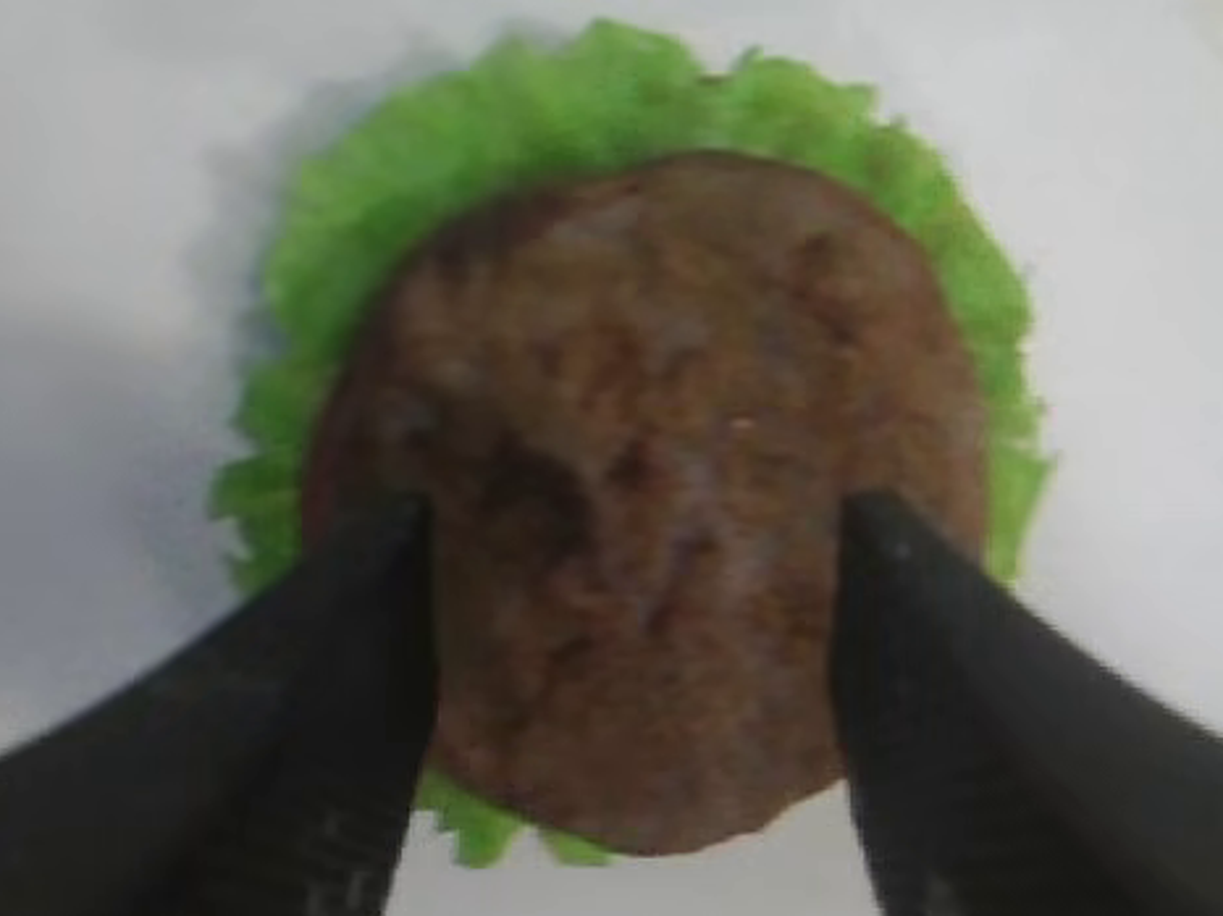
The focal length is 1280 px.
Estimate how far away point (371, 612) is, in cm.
9.6
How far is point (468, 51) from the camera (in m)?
0.191
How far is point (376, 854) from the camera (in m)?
0.100
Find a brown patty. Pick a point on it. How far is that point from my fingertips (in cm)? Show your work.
Where the fingertips would meet: at (640, 587), depth ≈ 12.2 cm
Brown patty: at (633, 376), depth ≈ 15.6 cm
Ahead = object depth - fingertip depth = 15.6 - 12.2 = 3.4 cm
Right of the fingertips ≈ -0.1 cm
Down from the fingertips ≈ -1.9 cm
Distance = √(ahead² + right² + down²) = √(3.4² + (-0.1)² + (-1.9)²) = 3.9 cm
